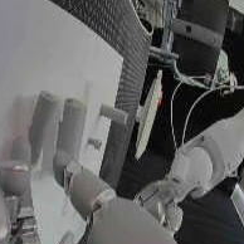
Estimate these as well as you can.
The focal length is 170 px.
| range to the block @ (43, 121) | 12.9 cm |
| the surface at (144, 58)–the block @ (43, 121) distance | 53.4 cm |
| distance camera to the surface at (128, 25) | 36.9 cm |
